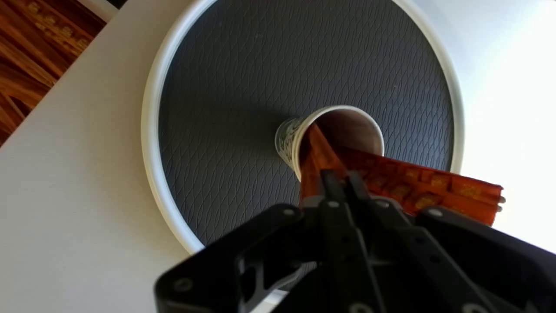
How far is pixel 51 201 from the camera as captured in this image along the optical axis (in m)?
0.344

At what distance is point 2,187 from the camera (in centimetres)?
33.1

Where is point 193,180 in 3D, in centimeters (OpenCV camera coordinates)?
(-10.2, 2.7, 37.1)

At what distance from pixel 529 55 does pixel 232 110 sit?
54.0cm

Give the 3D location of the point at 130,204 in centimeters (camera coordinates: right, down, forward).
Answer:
(-17.2, 5.4, 36.6)

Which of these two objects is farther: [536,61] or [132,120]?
[536,61]

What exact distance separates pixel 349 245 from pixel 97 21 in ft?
1.728

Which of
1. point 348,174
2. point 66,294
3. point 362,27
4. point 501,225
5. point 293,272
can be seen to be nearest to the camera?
point 293,272

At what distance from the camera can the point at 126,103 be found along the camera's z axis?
36.3 cm

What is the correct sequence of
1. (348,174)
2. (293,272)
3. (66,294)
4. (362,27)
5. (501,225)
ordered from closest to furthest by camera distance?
(293,272) < (348,174) < (66,294) < (362,27) < (501,225)

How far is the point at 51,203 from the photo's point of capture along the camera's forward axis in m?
0.344

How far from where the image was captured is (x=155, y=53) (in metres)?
0.373

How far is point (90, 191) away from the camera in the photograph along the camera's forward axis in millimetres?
354

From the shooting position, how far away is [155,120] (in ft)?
1.161

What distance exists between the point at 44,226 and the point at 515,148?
698 mm

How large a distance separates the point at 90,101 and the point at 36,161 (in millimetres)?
83

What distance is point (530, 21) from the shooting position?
562mm

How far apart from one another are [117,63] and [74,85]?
51 mm

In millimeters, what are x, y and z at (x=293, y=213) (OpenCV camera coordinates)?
(5, 21, 119)

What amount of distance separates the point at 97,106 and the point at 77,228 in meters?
0.136

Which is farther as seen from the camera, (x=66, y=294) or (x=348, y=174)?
(x=66, y=294)

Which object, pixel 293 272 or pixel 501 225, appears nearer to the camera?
pixel 293 272

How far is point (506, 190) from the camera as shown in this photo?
0.548 metres
